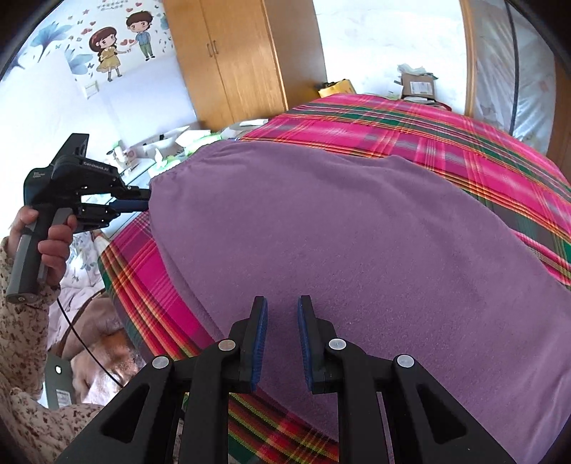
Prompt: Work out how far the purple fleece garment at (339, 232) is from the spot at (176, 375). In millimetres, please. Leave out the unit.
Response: 135

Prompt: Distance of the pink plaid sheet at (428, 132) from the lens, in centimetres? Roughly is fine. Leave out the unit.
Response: 29

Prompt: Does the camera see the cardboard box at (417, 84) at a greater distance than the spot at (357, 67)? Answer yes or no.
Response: No.

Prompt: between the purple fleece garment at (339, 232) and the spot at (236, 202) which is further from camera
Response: spot at (236, 202)

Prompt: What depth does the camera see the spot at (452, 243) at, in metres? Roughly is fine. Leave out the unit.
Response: 0.13

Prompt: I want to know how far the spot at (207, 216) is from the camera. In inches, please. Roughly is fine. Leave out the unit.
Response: 8

